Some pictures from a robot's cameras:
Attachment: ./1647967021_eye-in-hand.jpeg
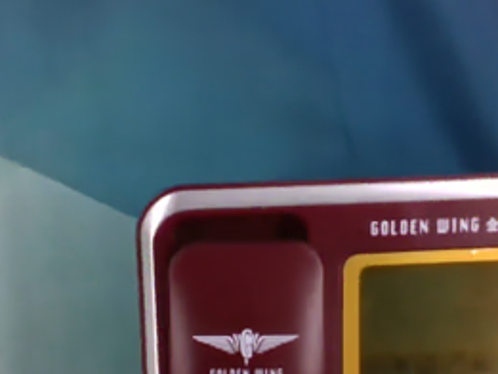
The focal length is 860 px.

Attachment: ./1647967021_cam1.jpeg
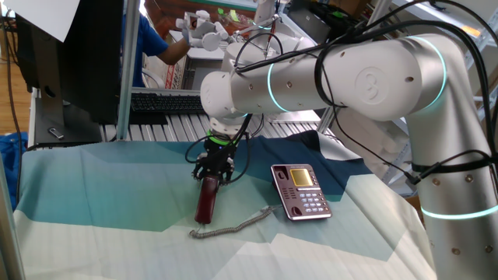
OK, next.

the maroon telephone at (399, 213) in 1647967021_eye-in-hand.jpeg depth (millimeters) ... 287
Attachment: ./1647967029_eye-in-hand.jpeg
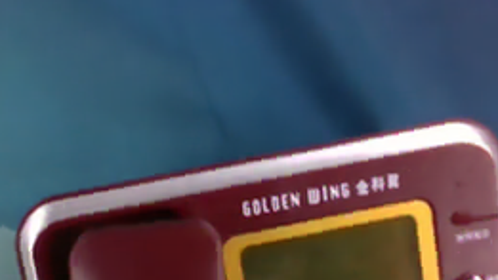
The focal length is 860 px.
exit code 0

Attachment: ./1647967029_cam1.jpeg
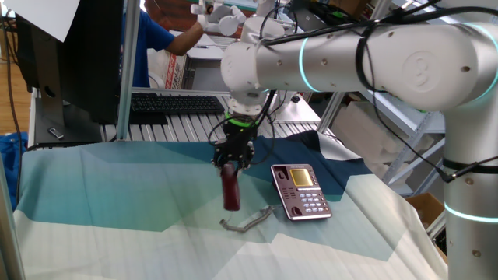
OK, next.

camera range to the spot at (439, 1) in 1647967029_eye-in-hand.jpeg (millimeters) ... 376
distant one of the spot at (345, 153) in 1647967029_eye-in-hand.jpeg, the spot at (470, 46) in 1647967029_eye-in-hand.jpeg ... spot at (470, 46) in 1647967029_eye-in-hand.jpeg
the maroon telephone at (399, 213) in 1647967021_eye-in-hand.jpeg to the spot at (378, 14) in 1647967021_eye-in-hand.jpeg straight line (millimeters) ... 109
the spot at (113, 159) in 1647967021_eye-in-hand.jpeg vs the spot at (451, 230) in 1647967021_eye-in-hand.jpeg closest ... spot at (451, 230) in 1647967021_eye-in-hand.jpeg
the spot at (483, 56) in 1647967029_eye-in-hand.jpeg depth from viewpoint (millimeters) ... 376
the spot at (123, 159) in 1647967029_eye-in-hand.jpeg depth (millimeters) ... 347
